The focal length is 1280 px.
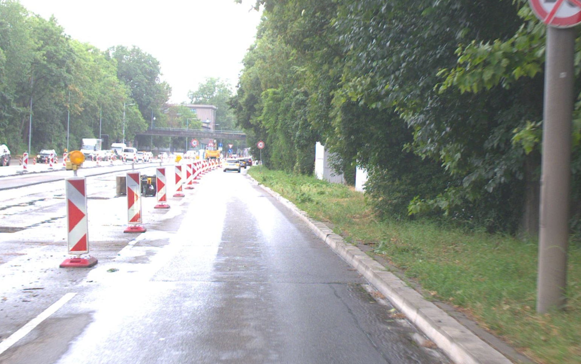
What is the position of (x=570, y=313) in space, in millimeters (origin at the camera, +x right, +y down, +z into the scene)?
(2395, 1115, 11035)

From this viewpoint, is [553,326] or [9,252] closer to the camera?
[553,326]

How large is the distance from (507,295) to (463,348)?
110 inches

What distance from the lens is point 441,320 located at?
444 inches

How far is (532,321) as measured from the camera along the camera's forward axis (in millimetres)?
10995

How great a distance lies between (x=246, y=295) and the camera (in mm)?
14574

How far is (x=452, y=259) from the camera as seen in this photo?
1773cm

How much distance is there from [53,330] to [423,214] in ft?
52.7

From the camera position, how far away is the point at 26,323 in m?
11.8

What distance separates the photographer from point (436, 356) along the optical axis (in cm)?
1017

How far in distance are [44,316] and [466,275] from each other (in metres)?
4.91

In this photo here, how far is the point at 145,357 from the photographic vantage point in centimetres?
1001

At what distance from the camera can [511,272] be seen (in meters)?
14.2

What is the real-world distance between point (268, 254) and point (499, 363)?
11877 millimetres

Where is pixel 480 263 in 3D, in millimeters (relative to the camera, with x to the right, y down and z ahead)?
(2332, 987, 15774)

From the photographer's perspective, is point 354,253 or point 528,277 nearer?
point 528,277

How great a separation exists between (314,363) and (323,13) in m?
18.2

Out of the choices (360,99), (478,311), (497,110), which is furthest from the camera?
(360,99)

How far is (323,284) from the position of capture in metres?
16.0

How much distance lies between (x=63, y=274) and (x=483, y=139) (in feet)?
24.9

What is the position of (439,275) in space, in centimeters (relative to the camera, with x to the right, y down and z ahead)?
(171, 107, 1480)

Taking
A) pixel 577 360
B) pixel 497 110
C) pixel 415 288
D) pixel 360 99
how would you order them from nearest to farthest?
pixel 577 360 → pixel 415 288 → pixel 497 110 → pixel 360 99

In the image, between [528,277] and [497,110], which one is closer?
[528,277]
